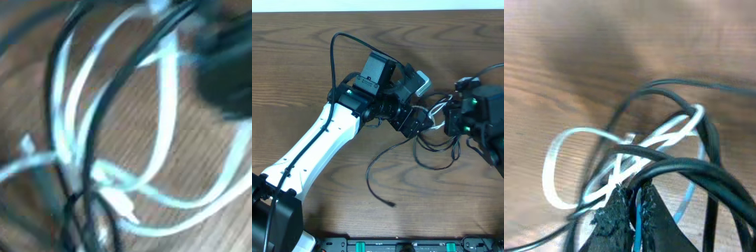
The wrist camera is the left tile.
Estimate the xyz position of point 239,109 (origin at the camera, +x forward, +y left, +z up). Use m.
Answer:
(0.138, -0.037, 0.005)

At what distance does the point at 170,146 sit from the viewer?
28.3 centimetres

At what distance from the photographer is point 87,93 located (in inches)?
11.06

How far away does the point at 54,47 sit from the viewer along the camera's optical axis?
0.29 meters

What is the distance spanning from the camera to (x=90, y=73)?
28.6 cm

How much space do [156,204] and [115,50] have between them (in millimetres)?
105

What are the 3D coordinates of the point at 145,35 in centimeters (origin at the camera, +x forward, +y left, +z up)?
(30.4, -1.4, 6.2)

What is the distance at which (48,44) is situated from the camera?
0.29m

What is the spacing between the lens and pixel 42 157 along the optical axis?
0.26 meters

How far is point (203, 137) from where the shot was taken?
0.29m

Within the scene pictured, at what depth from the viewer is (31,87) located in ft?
0.90

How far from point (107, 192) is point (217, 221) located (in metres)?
0.07

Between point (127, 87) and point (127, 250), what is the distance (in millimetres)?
104

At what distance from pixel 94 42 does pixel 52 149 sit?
0.256 ft

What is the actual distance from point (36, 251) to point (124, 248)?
0.162 feet

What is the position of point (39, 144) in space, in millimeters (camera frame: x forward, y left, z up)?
(264, 50, -11)

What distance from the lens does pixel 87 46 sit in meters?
0.29
